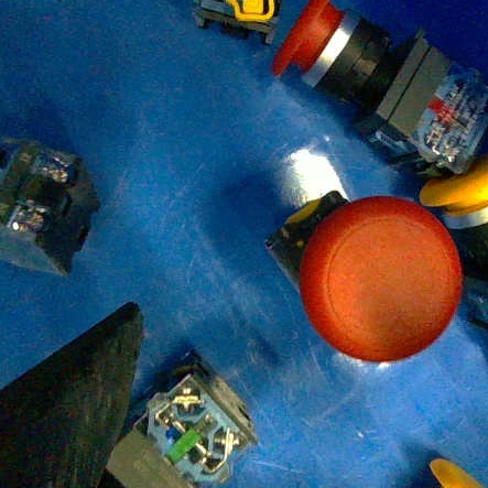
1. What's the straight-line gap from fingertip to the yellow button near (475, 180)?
0.078 m
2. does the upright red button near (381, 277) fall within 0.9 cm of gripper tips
no
